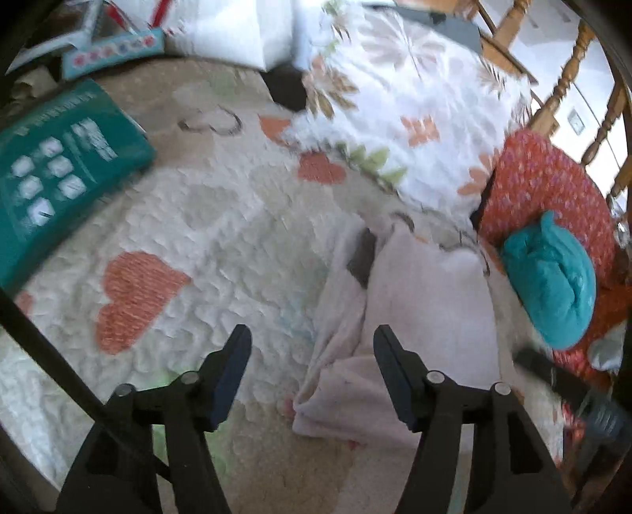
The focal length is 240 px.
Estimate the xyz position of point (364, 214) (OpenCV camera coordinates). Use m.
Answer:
(0.075, -0.075, 0.344)

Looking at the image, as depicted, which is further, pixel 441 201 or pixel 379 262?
pixel 441 201

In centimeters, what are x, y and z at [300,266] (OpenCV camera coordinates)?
(-1.3, 0.1, 25.0)

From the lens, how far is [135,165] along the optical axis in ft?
0.61

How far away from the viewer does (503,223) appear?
485 mm

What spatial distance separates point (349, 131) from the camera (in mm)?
374

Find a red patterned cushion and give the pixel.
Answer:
(545, 186)

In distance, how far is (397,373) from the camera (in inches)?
3.19

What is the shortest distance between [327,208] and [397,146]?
186 millimetres

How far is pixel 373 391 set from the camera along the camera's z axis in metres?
0.15

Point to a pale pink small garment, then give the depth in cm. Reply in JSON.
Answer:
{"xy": [419, 316], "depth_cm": 21.4}

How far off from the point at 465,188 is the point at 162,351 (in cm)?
51.5

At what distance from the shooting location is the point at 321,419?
145 millimetres

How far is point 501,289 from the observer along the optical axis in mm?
396

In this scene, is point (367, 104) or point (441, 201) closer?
point (367, 104)

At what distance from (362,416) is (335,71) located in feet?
1.68

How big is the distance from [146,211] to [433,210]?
1.517 feet

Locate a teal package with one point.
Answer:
(51, 174)

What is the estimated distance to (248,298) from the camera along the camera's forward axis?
0.674ft

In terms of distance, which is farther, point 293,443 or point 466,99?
point 466,99

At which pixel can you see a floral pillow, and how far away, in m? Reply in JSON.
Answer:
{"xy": [415, 111], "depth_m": 0.338}
